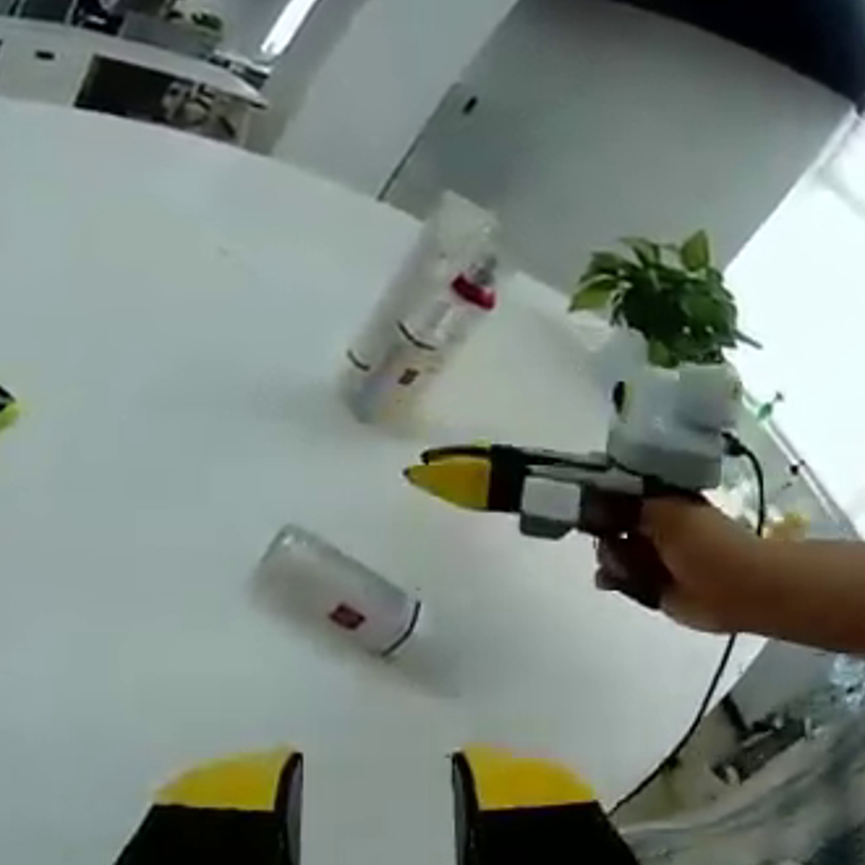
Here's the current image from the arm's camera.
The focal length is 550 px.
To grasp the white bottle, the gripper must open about 33 mm.
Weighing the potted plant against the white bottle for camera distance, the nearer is the white bottle.
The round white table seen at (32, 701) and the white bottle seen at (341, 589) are 154 mm apart.
